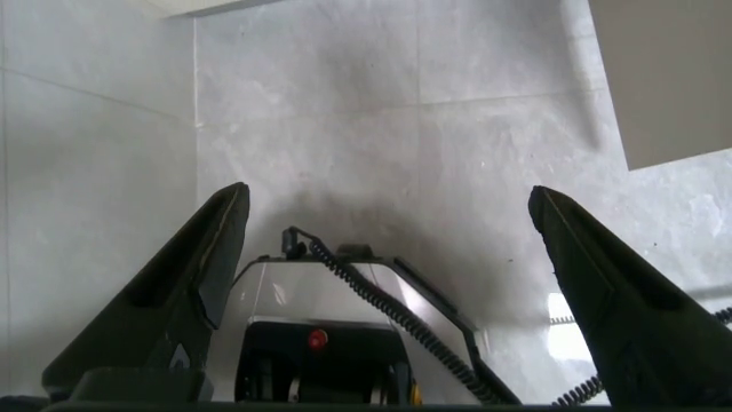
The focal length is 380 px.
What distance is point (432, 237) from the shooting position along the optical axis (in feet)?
2.460

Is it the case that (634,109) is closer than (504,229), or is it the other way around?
(634,109)

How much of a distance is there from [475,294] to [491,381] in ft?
0.764

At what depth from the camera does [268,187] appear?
85.9 cm

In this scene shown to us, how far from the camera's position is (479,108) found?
0.716 metres

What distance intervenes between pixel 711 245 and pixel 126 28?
1117 millimetres

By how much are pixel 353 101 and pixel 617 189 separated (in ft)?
1.709

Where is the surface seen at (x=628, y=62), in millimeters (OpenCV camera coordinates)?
(328, -175, 464)

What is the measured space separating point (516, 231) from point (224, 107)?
0.703 metres

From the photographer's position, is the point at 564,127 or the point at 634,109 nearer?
the point at 634,109

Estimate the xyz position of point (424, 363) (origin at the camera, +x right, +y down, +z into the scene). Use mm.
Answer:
(82, 220, 514)

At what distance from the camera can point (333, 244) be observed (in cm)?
81.3

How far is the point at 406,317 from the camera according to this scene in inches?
20.11

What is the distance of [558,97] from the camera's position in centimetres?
67.5

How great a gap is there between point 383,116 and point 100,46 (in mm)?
539

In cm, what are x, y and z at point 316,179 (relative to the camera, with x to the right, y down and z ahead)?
(-10.6, -5.3, 82.2)

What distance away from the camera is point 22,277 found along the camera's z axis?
58.6cm

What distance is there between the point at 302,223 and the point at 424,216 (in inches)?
10.72

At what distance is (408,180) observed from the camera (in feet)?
2.494

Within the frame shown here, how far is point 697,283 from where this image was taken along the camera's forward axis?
621mm
